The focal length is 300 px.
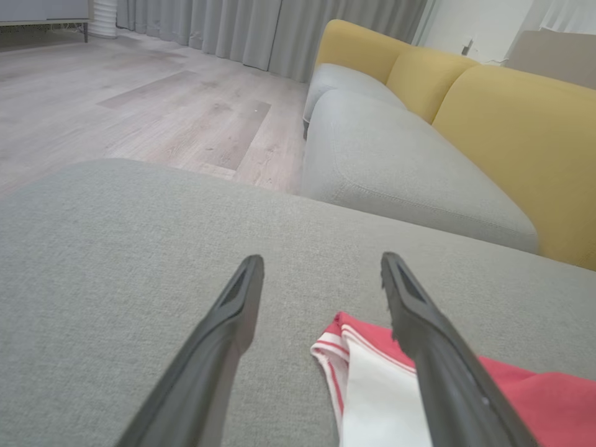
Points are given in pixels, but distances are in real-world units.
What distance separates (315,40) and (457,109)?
2531 millimetres

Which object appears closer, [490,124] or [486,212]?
[486,212]

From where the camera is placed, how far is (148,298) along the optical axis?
23.5 cm

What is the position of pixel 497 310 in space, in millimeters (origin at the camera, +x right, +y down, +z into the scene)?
(218, 95, 310)

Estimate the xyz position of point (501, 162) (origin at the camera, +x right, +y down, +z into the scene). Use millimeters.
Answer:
(678, -203, 961)

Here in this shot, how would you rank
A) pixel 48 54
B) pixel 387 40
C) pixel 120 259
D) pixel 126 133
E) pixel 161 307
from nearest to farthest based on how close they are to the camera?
pixel 161 307 → pixel 120 259 → pixel 126 133 → pixel 48 54 → pixel 387 40

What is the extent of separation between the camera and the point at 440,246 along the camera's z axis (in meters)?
0.411

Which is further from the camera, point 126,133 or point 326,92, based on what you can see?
point 326,92

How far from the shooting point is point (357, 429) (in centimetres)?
18.2

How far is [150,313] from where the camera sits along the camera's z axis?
22.5 cm

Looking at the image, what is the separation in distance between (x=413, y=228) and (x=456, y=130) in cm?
110.5

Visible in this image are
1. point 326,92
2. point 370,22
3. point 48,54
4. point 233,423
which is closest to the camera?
point 233,423

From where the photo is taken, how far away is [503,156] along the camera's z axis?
965 millimetres

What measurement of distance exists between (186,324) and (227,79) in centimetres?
278.0

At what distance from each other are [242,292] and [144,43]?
11.956ft

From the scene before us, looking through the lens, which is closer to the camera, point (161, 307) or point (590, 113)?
point (161, 307)

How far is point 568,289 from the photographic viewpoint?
39.6 centimetres

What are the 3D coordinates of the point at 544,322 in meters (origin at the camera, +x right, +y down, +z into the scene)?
(0.278, 0.112, 0.312)

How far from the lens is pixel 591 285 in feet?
1.439

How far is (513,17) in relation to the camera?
1581 millimetres

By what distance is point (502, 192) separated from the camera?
825mm

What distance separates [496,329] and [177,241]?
32.7cm

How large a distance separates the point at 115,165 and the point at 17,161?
83.7 centimetres
